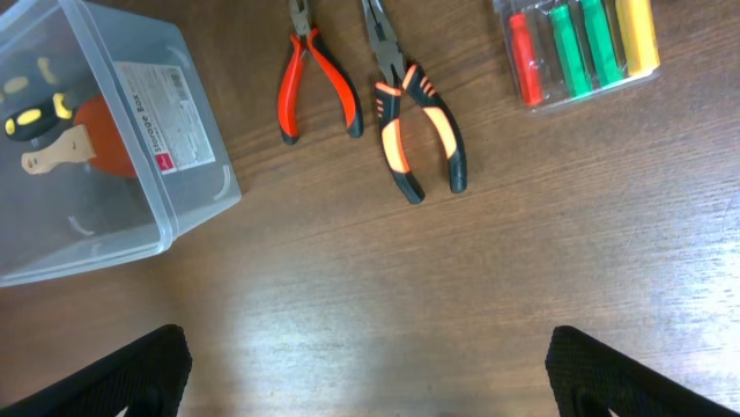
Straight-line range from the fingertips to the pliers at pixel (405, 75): 201mm.
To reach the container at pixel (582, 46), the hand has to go right.
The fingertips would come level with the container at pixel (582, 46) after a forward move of 161mm.
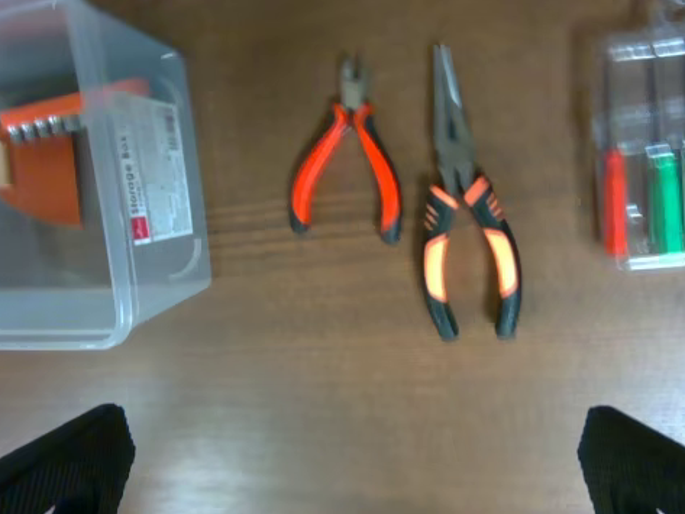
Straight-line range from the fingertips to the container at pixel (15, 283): 413mm.
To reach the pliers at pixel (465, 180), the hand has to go right.
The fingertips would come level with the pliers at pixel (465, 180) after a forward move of 184mm.
